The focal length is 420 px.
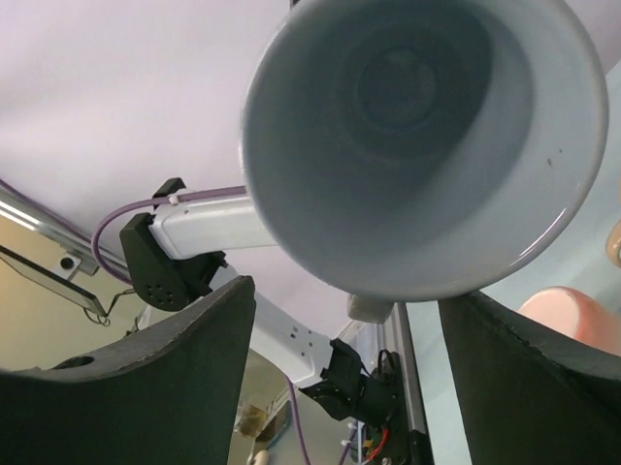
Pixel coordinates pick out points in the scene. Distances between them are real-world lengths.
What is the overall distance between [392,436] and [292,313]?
0.43 m

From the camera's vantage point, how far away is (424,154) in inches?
5.80

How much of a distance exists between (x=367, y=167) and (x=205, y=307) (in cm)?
7.2

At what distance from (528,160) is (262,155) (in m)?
0.07

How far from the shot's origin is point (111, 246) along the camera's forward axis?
2.769ft

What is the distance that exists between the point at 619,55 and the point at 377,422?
0.69m

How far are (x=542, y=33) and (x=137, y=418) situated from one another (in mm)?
109

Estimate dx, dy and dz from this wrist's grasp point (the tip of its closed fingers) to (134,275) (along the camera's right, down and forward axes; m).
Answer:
(-0.200, 0.028, 0.313)

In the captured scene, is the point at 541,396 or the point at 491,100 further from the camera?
the point at 491,100

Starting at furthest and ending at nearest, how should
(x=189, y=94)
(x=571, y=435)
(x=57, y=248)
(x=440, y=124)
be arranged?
1. (x=57, y=248)
2. (x=189, y=94)
3. (x=440, y=124)
4. (x=571, y=435)

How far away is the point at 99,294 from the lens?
930 millimetres

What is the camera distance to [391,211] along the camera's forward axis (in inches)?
5.21

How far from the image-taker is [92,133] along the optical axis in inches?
31.17

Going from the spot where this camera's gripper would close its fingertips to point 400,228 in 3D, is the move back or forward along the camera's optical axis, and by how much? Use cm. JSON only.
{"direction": "back", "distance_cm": 2.3}

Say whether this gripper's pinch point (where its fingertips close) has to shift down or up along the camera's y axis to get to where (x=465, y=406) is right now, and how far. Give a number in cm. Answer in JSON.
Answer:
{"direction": "down", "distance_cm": 3.2}

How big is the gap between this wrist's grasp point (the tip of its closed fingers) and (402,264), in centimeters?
4.0

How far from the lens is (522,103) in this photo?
110 millimetres

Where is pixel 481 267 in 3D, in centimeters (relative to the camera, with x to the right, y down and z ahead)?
(4.4, 0.9, 10.4)

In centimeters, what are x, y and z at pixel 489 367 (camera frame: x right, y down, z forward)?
(4.2, 3.2, 9.3)

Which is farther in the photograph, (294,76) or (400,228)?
(400,228)

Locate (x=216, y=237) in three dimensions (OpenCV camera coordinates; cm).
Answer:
(-9.1, 0.5, 42.1)

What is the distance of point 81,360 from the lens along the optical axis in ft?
0.26

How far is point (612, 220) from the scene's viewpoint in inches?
17.23

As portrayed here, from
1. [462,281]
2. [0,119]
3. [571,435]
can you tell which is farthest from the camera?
[0,119]

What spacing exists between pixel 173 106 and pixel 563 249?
0.66 meters

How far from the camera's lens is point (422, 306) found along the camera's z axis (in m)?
0.71
